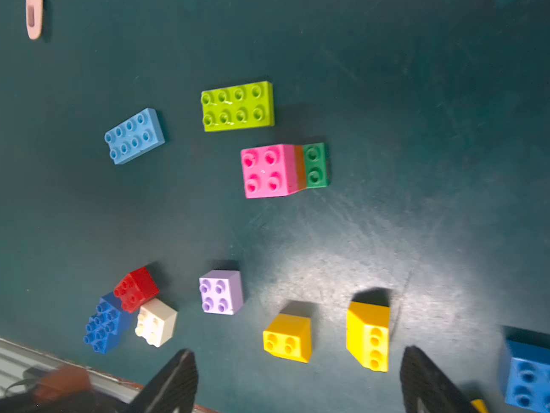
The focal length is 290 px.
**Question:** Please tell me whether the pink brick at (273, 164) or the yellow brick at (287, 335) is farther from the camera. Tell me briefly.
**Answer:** That's the yellow brick.

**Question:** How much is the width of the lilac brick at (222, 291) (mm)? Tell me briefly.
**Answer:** It's about 37 mm across.

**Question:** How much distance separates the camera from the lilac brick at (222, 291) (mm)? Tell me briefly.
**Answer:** The camera is 253 mm from the lilac brick at (222, 291).

